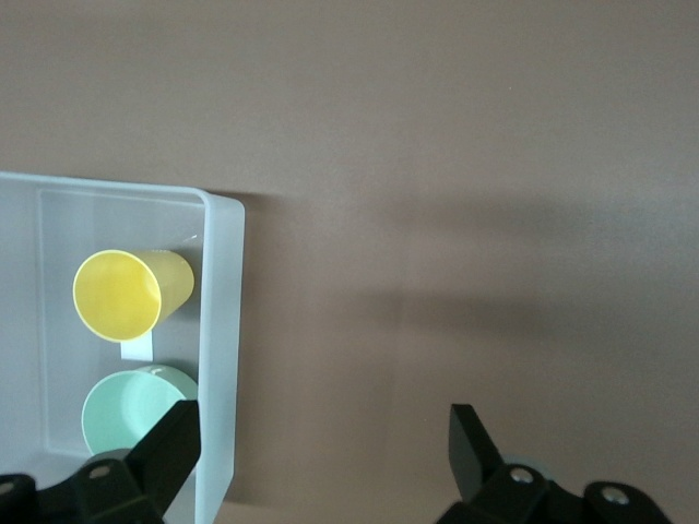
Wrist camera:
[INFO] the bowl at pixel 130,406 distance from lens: 452 mm
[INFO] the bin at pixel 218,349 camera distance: 372 mm
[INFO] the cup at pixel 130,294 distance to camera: 394 mm
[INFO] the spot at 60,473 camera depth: 450 mm
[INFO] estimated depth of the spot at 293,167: 400 mm
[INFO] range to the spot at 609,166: 373 mm
